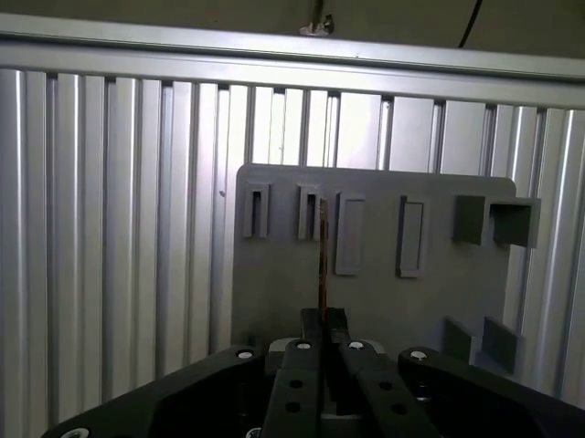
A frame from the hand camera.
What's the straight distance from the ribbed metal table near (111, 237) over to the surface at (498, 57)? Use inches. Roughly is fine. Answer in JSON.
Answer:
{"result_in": 12}
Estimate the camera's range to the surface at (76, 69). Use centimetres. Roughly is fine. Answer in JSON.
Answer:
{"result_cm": 25}
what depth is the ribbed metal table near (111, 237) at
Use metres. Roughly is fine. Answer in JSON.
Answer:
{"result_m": 0.26}
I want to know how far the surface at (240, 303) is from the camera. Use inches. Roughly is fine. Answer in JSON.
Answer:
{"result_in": 10}
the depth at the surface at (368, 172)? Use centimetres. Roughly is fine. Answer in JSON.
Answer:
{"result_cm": 26}
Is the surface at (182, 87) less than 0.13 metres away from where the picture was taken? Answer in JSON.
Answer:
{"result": false}
